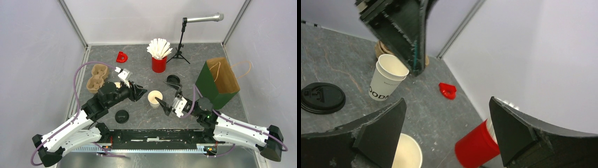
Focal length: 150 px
The left/right gap between the gripper fingers and the lettered cup @ [389, 77] measures 6in left.
The approach depth from the fingertips to the lettered cup @ [389, 77] is about 7in.
